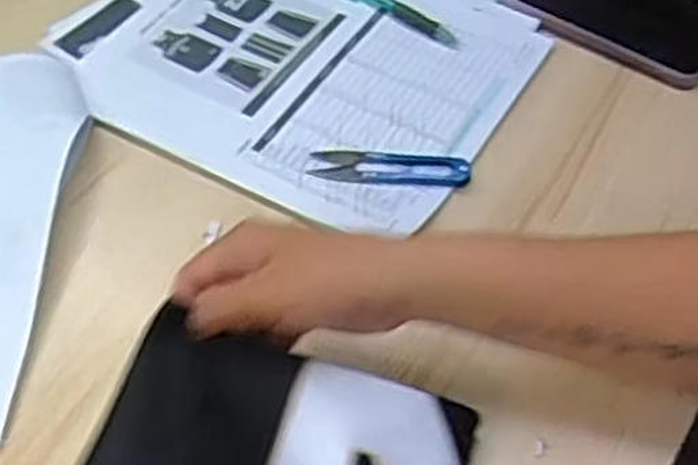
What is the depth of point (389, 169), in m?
0.569
